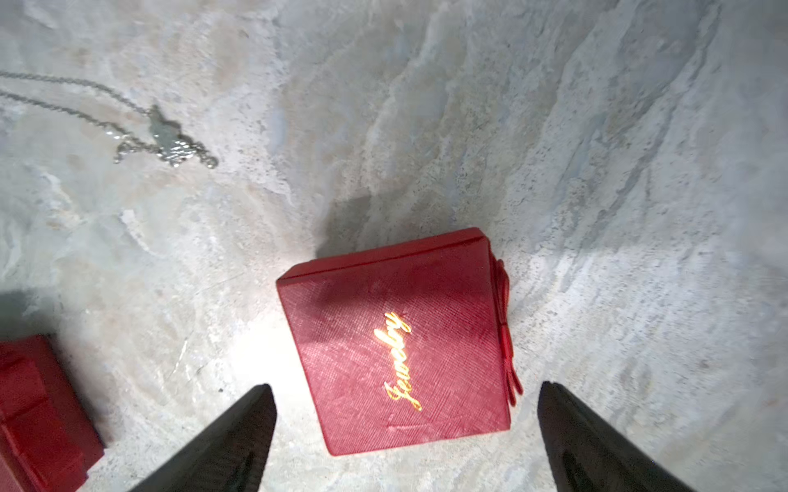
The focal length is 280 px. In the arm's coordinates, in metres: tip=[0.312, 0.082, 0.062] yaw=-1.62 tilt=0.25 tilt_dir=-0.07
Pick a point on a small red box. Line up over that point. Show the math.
Small red box: at (395, 313)
Spot straight below the gripper: (402, 357)
Error right in the image ≈ -0.003 m
Error up in the image ≈ 0.019 m
Image right, in the arm's axes = (cos(yaw), sin(yaw)) = (cos(-1.62), sin(-1.62)) = (-0.049, -0.999)
Image up, in the arm's axes = (-sin(yaw), cos(yaw)) = (0.999, -0.049)
Move = error right × image right + error up × image up = -0.003 × (-0.049, -0.999) + 0.019 × (0.999, -0.049) = (0.019, 0.002) m
Target = tip + move = (0.312, 0.082) + (0.019, 0.002) = (0.331, 0.084) m
Length of the move = √(0.019² + 0.002²) = 0.019 m
Lined up before the move (within 0.02 m)? 0.019 < 0.02, so yes
